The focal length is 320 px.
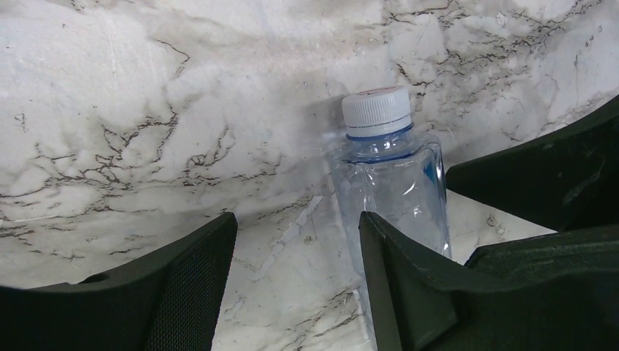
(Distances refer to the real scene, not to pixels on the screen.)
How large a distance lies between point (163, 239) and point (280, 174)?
6.7 centimetres

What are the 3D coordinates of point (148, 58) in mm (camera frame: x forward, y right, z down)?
(136, -71, -52)

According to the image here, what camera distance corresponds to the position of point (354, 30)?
0.565 ft

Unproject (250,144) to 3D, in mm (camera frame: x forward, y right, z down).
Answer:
(163, -32, -18)

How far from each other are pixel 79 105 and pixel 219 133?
57mm

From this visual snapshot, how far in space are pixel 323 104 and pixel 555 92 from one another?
21.3cm

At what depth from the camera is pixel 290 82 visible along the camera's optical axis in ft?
0.538

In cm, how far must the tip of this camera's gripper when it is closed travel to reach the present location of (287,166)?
3.6

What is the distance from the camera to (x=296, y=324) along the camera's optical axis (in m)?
0.201

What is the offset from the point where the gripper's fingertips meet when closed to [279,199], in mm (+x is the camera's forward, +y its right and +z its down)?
(28, -11, -7)

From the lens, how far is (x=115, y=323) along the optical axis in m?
0.056

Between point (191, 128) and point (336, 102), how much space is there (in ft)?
0.257

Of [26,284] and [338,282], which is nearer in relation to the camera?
[26,284]

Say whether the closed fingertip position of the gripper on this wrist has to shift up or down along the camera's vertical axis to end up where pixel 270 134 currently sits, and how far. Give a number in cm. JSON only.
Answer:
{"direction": "up", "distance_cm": 4.2}

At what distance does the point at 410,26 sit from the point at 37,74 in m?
0.184

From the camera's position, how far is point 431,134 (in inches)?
8.33

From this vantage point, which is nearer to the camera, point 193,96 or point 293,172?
point 193,96

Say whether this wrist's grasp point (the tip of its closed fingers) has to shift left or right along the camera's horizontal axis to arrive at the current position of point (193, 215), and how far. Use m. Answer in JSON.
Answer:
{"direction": "left", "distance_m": 0.052}

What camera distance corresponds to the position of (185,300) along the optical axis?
8.7 centimetres

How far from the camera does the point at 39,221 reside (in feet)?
0.435

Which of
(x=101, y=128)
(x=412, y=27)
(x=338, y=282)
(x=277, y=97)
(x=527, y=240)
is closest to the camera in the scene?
(x=527, y=240)

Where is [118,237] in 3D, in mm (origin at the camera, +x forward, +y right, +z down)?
(147, -91, 27)

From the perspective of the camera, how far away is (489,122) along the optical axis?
0.764 feet

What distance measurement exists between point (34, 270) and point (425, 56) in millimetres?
231

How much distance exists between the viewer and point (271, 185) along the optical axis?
173mm

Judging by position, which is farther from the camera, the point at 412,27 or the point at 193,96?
the point at 412,27

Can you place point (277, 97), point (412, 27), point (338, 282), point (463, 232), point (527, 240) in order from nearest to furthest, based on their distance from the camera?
point (527, 240) < point (277, 97) < point (412, 27) < point (338, 282) < point (463, 232)
